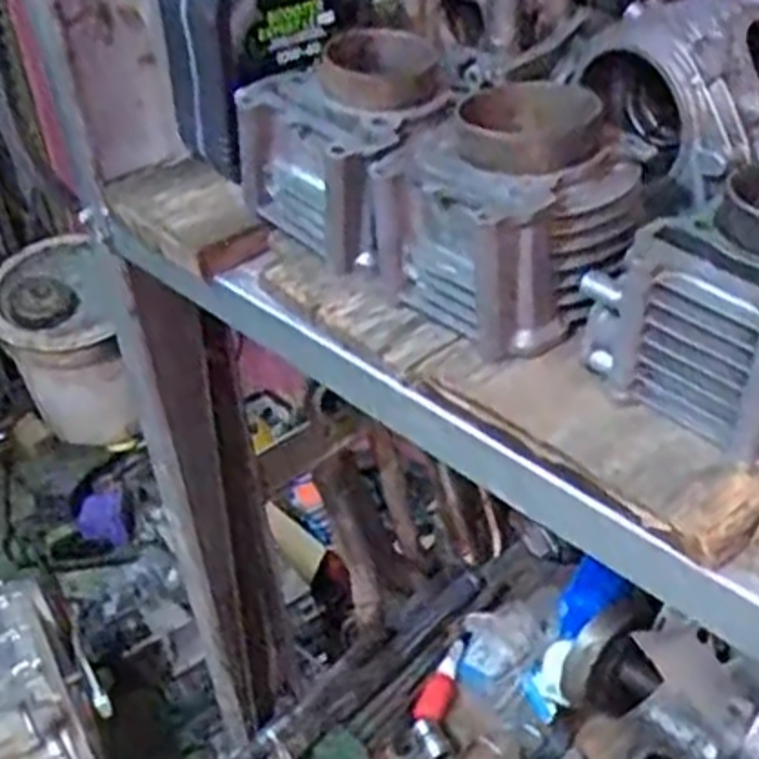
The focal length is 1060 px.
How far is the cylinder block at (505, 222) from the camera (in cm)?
53.6
